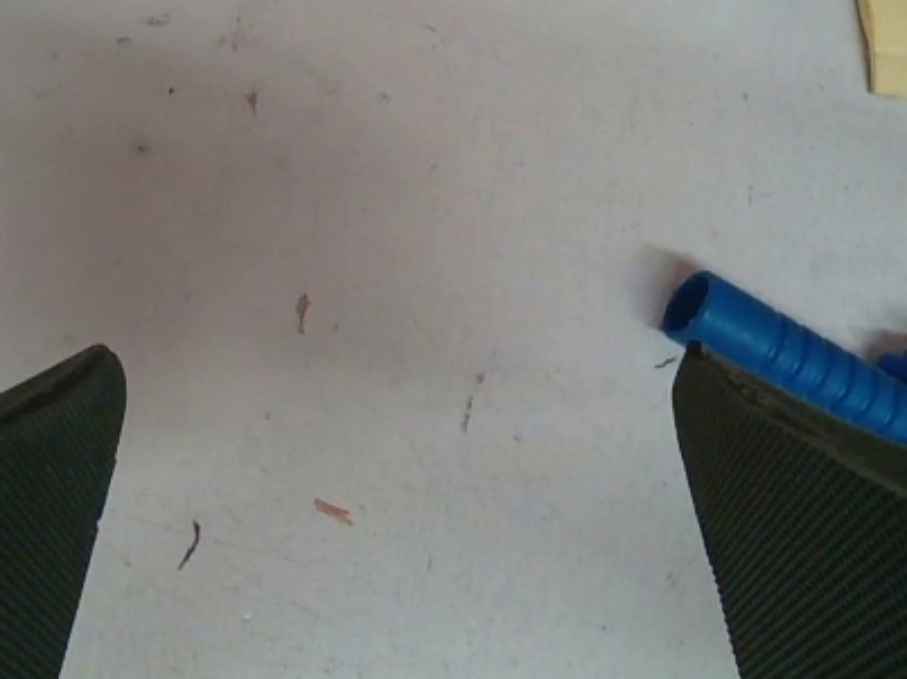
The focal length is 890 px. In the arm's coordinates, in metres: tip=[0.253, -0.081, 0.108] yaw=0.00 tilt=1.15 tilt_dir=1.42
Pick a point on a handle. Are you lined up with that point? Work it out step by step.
Handle: at (790, 364)
Going straight down, the gripper lands at: (282, 411)
Offset right in the picture ≈ 0.151 m
Offset up in the picture ≈ 0.016 m
Picture right, in the arm's axes = (cos(yaw), sin(yaw)) = (cos(0.00), sin(0.00)) = (1.000, 0.000)
Picture up, in the arm's axes = (-sin(yaw), cos(yaw)) = (0.000, 1.000)
Move = offset right · picture right + offset up · picture up = 0.151 · (1.000, 0.000) + 0.016 · (0.000, 1.000) = (0.151, 0.016) m
New position = tip + move = (0.253, -0.081) + (0.151, 0.016) = (0.404, -0.065) m
Length of the move = √(0.151² + 0.016²) = 0.152 m
Lined up (within 0.02 m)? 0.152 ≥ 0.02, so no
